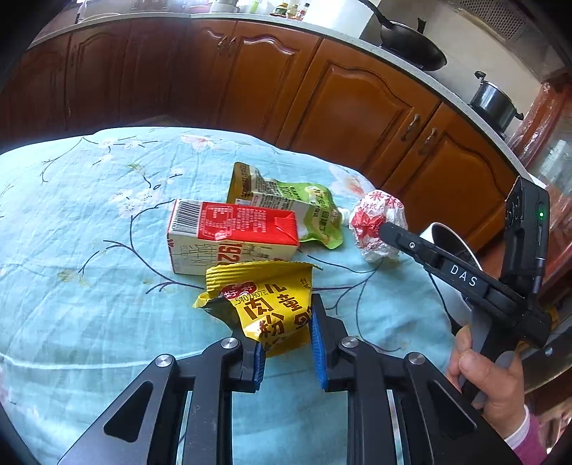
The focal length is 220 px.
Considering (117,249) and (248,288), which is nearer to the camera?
(248,288)

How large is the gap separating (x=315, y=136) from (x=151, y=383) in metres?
0.92

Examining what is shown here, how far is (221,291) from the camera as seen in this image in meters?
0.11

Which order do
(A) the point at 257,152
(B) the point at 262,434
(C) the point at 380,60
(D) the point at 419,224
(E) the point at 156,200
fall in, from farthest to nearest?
(D) the point at 419,224, (C) the point at 380,60, (A) the point at 257,152, (E) the point at 156,200, (B) the point at 262,434

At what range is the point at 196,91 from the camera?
0.91 metres

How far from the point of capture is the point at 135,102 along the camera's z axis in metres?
0.84

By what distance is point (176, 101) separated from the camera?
40.33 inches

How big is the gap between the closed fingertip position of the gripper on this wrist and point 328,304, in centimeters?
7.4

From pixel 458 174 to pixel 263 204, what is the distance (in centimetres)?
73.7

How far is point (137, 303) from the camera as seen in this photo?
134mm

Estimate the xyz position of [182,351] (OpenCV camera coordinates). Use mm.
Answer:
(-70, 73, 127)

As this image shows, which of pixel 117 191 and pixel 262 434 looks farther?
pixel 117 191

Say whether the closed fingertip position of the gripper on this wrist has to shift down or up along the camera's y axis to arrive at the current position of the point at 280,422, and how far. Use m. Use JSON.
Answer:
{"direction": "down", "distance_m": 0.087}

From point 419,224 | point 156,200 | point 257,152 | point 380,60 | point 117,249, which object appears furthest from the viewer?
point 419,224

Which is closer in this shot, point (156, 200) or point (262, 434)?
point (262, 434)

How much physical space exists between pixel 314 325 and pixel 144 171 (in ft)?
0.79

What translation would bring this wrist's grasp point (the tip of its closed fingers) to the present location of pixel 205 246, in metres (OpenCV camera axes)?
(-0.053, -0.032, 0.009)

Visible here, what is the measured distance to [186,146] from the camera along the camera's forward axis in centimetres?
26.4

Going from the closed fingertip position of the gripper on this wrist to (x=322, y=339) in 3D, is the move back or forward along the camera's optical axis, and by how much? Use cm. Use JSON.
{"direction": "back", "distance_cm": 4.6}

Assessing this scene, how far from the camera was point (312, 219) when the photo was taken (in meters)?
0.23

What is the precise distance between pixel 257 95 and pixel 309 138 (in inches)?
12.29

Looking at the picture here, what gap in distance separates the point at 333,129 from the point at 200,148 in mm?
649

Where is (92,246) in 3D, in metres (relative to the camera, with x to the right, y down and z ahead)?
(-0.167, 0.004, 0.140)

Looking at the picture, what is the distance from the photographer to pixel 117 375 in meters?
0.10

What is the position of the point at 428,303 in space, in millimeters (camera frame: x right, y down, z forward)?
(175, 77, 236)

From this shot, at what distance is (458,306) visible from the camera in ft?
0.80

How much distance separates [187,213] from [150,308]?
74 millimetres
